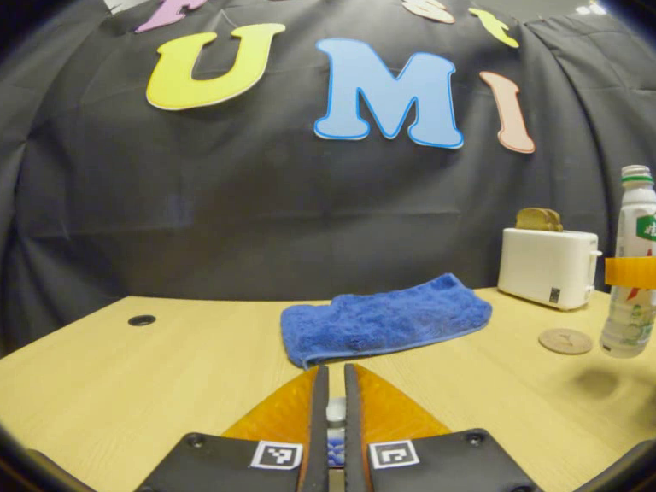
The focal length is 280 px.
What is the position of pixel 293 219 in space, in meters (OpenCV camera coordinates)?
(-0.069, -0.061, 0.545)

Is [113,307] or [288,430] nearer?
[288,430]

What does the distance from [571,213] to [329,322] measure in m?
0.876

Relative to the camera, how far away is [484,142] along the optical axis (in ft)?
1.861

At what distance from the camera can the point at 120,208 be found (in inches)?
18.90

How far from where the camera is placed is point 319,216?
0.550m

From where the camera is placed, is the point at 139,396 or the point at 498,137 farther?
the point at 498,137

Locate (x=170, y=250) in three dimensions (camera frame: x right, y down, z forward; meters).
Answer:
(-0.338, 0.010, 0.525)

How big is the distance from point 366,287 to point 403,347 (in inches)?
10.02

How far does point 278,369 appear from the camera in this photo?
1.000 ft

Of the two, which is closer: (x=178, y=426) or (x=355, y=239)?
(x=178, y=426)

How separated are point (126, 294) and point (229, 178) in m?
0.412

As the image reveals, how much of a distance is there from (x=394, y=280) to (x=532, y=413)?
450 mm

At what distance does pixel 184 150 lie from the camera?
483 mm

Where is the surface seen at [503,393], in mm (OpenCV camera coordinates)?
(184, 176, 206)

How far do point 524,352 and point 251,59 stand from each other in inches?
31.35

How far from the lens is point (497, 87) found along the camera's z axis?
54.8 cm

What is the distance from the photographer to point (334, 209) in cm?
55.1

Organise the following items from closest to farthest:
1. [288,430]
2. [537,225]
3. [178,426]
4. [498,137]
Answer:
1. [288,430]
2. [178,426]
3. [537,225]
4. [498,137]

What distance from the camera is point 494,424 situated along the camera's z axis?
0.527ft

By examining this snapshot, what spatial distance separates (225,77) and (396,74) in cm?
38.6

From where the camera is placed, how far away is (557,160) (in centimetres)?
61.0

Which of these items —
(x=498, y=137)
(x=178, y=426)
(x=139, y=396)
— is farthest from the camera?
(x=498, y=137)
